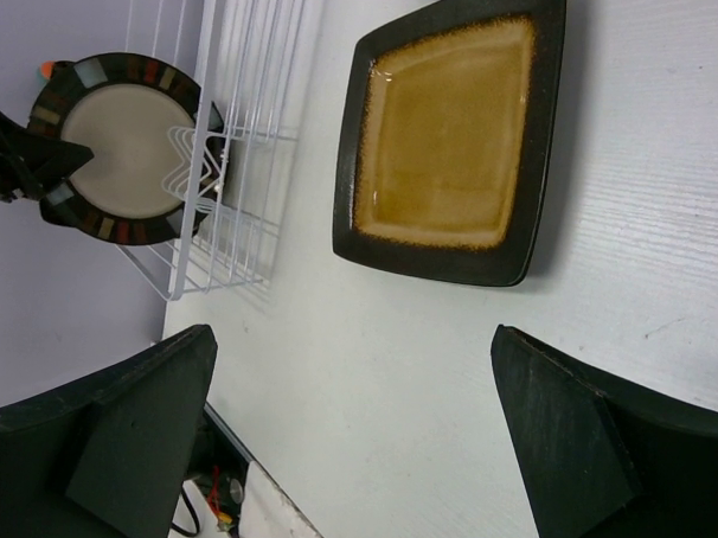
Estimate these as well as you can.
point x=116, y=165 range from camera = 53.2 cm.
point x=602, y=197 distance from viewpoint = 26.8 cm.
camera proximity point x=706, y=435 vs the square black-amber plate @ x=449, y=135 = Point x=706, y=435.
camera range to point x=53, y=504 = 7.0 cm.
